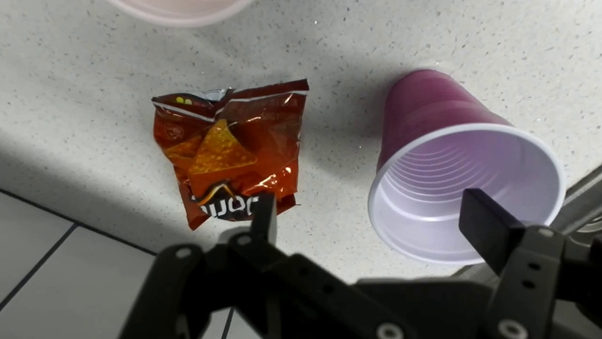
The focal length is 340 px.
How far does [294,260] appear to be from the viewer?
97 millimetres

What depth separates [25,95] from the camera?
1.002ft

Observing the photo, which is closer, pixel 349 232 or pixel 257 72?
pixel 257 72

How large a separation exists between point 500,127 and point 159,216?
33.3cm

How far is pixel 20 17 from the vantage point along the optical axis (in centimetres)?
26.6

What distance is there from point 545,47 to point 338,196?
192 mm

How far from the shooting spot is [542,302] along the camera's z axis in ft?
0.253

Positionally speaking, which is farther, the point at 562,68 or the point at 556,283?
the point at 562,68

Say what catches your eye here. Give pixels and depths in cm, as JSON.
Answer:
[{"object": "red chip bag", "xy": [230, 156], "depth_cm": 24.5}]

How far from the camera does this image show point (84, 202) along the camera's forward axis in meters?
0.373

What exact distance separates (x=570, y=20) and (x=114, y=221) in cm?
44.4

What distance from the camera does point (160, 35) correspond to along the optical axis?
25.9 centimetres

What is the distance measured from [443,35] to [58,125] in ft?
1.106

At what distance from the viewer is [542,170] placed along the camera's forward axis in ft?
0.577

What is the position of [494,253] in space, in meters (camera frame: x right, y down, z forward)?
(0.074, 0.032, 0.133)

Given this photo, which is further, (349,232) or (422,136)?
(349,232)

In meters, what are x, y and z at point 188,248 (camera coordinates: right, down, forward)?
(-0.037, 0.025, 0.110)

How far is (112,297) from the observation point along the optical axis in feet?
1.140
